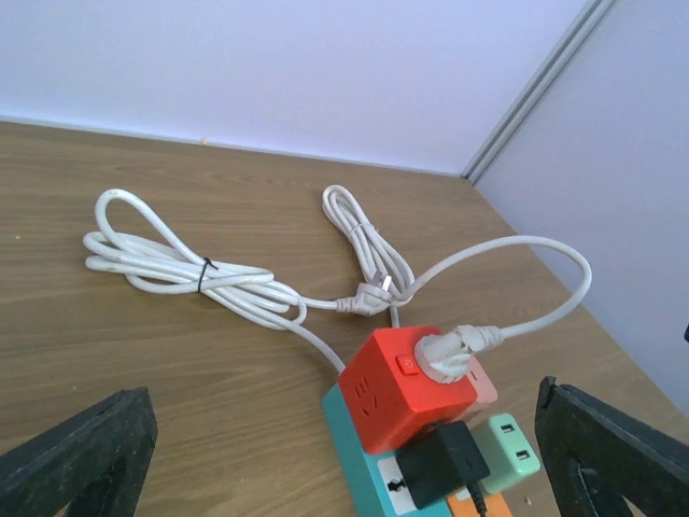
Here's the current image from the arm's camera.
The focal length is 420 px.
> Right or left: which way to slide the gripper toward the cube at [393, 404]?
right
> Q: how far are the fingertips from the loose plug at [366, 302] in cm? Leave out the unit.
30.0
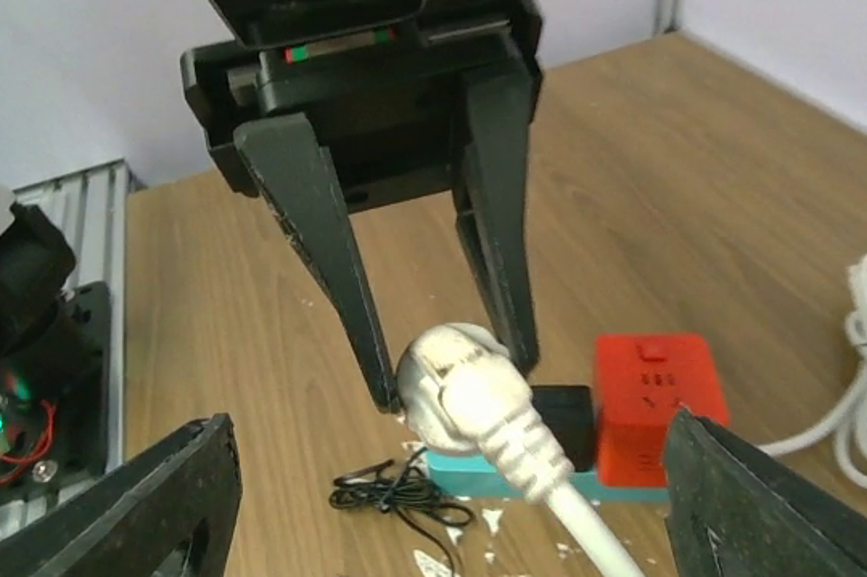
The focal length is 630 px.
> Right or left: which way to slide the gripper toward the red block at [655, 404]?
right
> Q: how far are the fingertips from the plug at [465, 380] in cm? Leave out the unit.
5.0
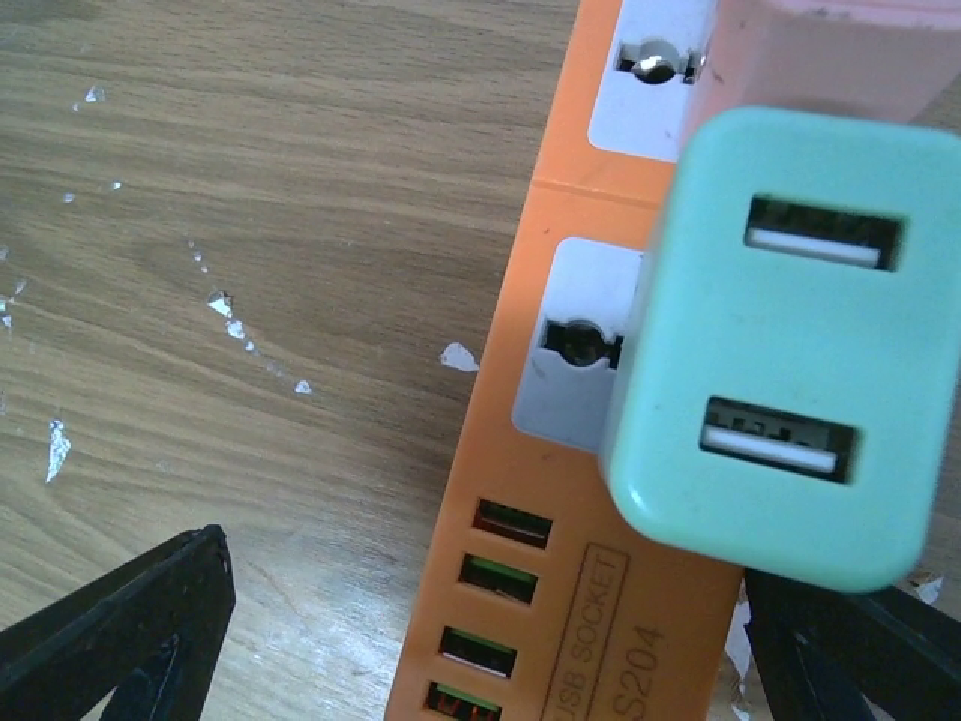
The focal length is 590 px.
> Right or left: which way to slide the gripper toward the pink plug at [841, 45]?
right
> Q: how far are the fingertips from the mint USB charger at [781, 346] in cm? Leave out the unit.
6.3
